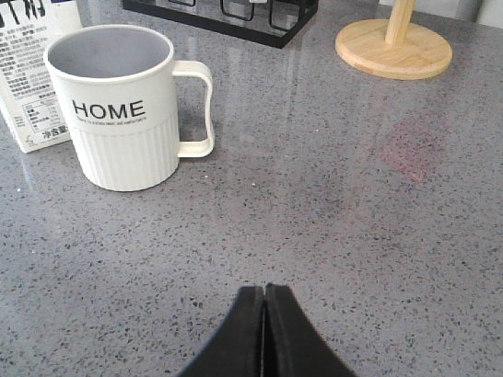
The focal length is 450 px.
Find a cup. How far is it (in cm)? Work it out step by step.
Position in the image: (112, 71)
Opposite edges: (112, 25), (165, 178)
Size in the image = √((165 − 112)² + (178 − 25)²) = 162 px
Physical size ≈ 11.6 cm
Depth = focal length × physical size / size in the image = 450 × 11.6 / 162 = 32.2 cm
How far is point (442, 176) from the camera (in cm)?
37.8
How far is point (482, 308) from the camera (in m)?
0.288
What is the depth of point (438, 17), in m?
0.603
